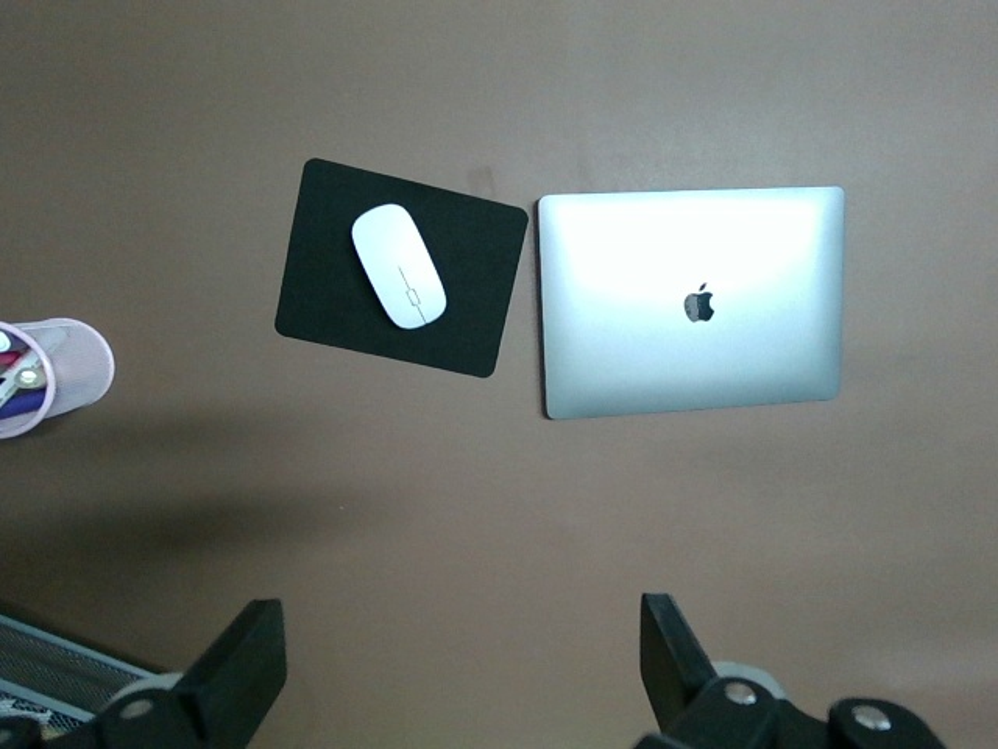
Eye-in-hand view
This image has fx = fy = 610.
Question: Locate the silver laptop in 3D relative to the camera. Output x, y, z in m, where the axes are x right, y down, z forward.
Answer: 0.177, -0.078, 0.579

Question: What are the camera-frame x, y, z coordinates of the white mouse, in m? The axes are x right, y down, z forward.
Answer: -0.095, -0.106, 0.536

